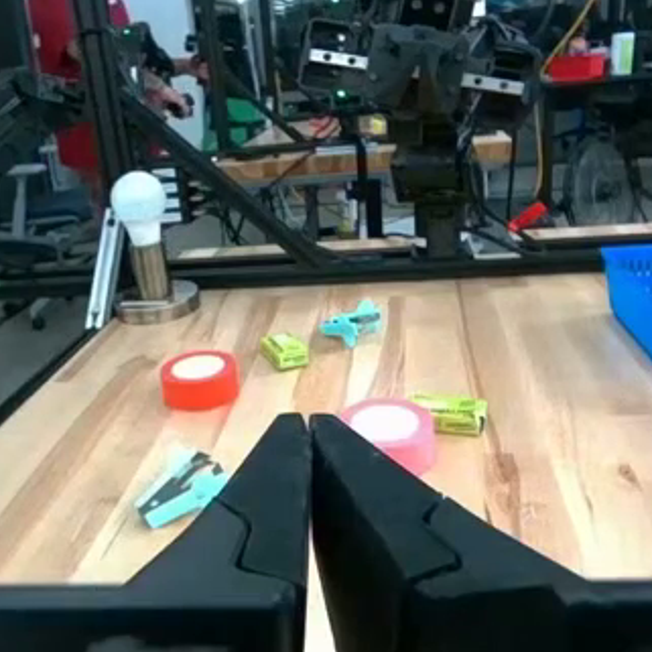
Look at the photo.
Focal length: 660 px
Hooking the red tape roll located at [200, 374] and towing it rightward across the picture would take it which way, away from the centre or toward the centre?
a) away from the centre
b) toward the centre
b)

For a grab at the centre of this view, which way would the grab be too far relative to the red tape roll, right or left?
a) right
b) left
a)

